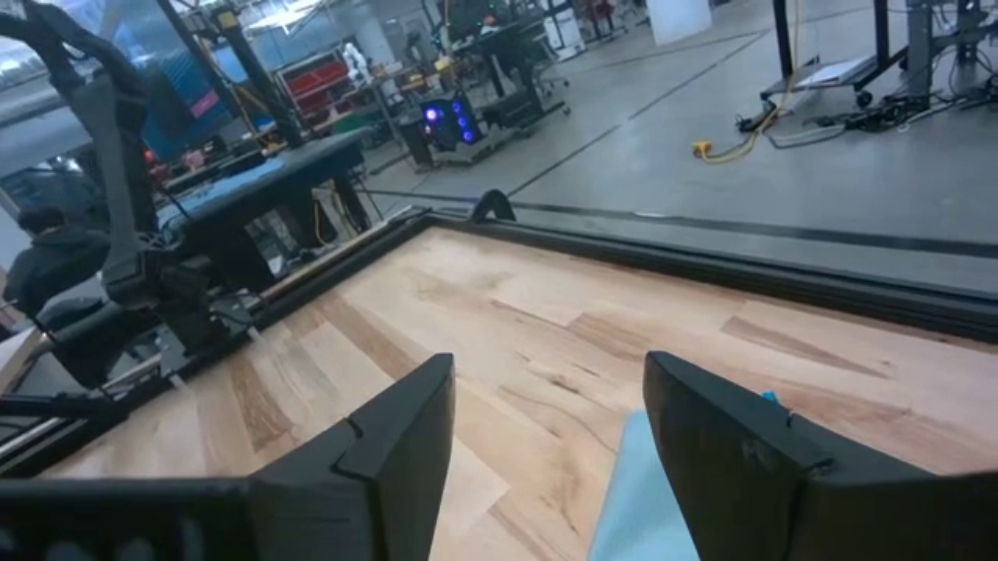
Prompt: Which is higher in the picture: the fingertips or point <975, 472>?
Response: the fingertips

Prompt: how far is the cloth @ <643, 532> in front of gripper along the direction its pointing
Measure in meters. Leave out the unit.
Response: 0.088

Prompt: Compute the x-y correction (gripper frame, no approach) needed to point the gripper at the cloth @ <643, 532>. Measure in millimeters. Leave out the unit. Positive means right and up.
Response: 58, -142

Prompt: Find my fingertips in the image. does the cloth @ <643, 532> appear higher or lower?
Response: lower

